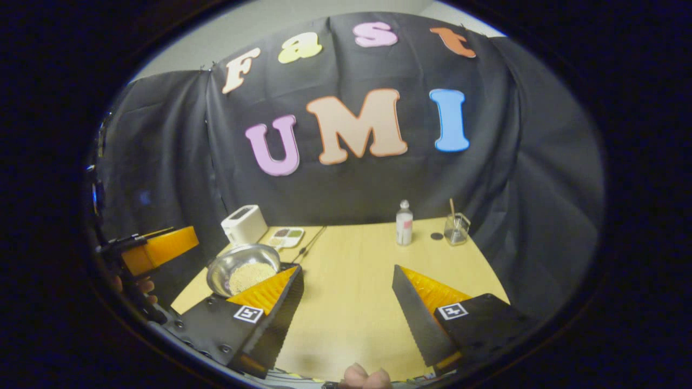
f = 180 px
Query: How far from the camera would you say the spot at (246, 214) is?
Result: 69.4 cm
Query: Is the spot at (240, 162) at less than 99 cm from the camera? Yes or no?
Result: yes
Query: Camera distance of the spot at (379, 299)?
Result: 42.0 cm
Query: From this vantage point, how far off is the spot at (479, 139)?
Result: 56.5 cm
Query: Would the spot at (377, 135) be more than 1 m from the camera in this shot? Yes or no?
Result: no
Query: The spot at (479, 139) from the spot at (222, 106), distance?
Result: 120.6 cm
